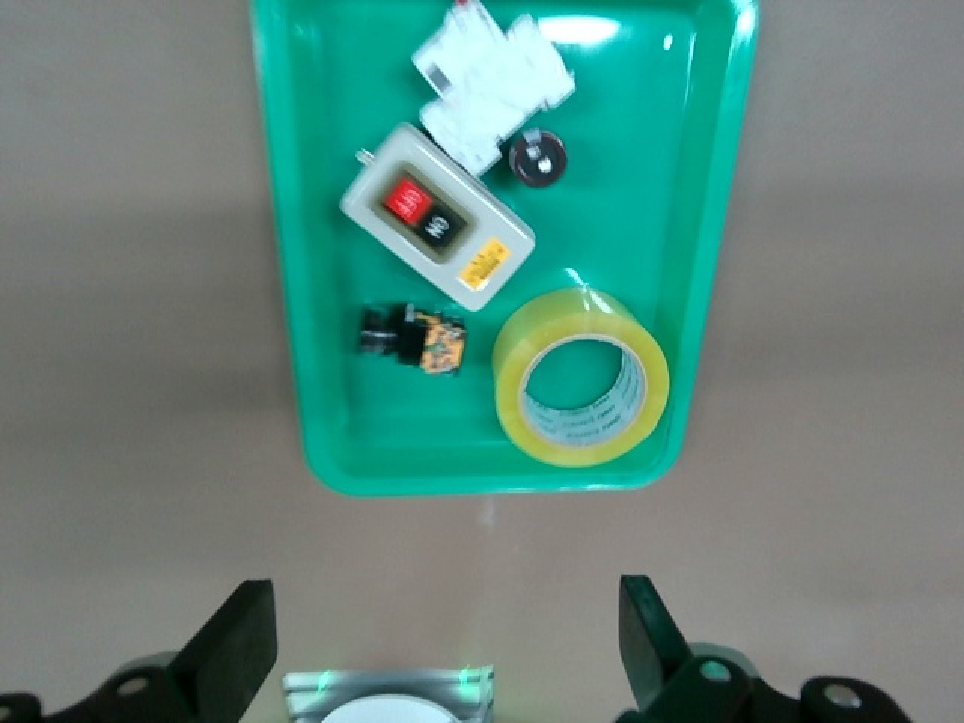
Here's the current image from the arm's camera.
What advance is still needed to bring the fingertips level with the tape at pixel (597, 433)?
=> Counting only the direction the gripper points, the tape at pixel (597, 433) is ahead of the jaw tips by 8.5 inches.
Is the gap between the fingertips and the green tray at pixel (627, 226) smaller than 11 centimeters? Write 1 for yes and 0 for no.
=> 0
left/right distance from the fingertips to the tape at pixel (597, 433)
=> The lateral move that lines the hand up with the tape at pixel (597, 433) is 3.2 inches to the right.
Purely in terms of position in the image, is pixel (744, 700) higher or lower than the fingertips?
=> Pixel (744, 700) is lower in the image.
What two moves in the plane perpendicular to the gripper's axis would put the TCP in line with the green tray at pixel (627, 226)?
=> The in-plane displacement from the gripper axis to the green tray at pixel (627, 226) amounts to 3.8 inches to the right and 5.2 inches up.
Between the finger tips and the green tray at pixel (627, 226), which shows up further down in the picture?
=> The finger tips are further down in the picture.
